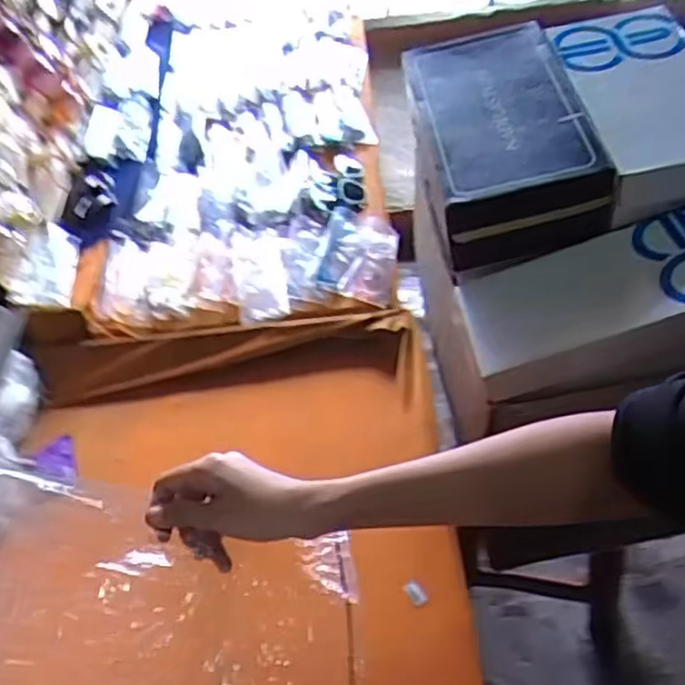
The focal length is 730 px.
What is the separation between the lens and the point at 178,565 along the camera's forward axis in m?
0.474

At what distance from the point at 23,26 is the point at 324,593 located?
105.4 centimetres

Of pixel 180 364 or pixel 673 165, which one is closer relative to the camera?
pixel 673 165

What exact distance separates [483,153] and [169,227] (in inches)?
22.83

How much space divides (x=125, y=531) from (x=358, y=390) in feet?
1.445

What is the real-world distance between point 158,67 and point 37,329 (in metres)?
0.698

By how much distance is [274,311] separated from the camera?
0.954 meters

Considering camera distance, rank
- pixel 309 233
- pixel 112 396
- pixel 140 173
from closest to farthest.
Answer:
1. pixel 112 396
2. pixel 309 233
3. pixel 140 173

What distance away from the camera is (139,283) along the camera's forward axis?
1.034 meters

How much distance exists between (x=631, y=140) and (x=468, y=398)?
1.100 ft

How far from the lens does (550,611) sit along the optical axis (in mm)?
1300

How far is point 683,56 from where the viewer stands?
29.89 inches

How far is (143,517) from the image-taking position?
19.05 inches

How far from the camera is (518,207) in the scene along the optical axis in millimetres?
696

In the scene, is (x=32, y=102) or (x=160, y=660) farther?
(x=32, y=102)

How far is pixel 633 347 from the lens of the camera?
0.636 meters

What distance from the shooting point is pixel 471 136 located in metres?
0.745

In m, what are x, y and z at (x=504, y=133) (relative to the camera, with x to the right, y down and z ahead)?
(0.165, -0.213, 0.738)

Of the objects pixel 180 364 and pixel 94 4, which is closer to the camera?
pixel 180 364

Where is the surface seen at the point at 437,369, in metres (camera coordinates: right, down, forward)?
(0.113, 0.032, 0.868)

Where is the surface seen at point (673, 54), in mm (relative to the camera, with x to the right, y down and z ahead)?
(352, -306, 770)

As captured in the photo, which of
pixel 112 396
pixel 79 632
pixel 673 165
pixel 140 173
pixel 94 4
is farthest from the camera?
pixel 94 4

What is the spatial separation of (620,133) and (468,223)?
0.554 ft
